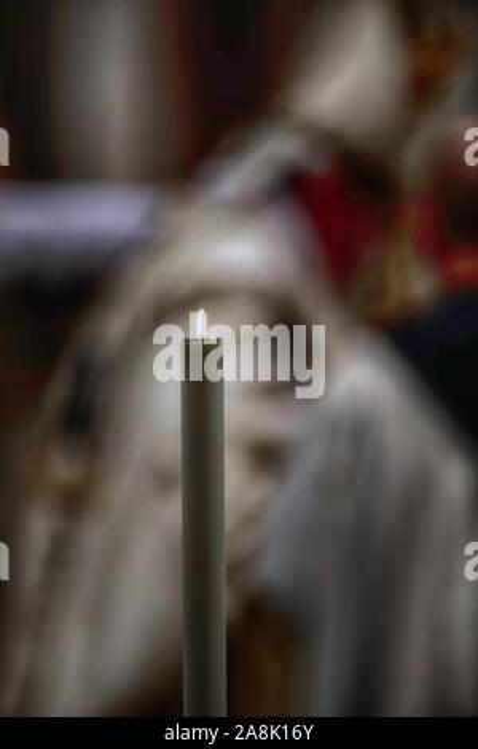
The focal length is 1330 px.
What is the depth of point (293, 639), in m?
1.795
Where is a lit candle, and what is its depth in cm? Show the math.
Pixel: (204, 526)
Edges: (201, 309), (204, 714)
Apparent span = sqrt((204 - 201)^2 + (714 - 309)^2) = 405 px
Actual span: about 38.0 cm
Depth = focal length * actual span / apparent span = 1330 * 38.0 / 405 = 124.8 cm
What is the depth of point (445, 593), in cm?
179.3
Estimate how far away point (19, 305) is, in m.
1.732
